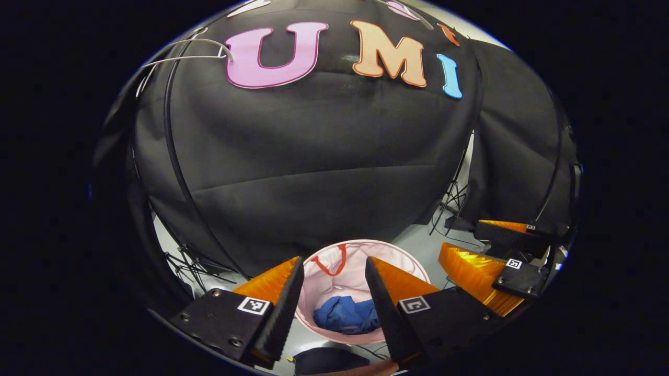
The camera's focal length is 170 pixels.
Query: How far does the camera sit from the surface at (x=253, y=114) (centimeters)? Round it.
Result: 39 cm.
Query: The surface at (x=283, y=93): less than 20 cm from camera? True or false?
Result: False.
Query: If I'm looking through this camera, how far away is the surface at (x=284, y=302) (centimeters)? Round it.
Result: 7 cm.
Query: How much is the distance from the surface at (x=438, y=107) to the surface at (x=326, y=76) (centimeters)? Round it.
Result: 48 cm.
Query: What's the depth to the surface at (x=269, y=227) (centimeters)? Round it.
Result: 61 cm.
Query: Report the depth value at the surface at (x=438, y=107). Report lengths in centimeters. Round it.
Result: 51 cm.
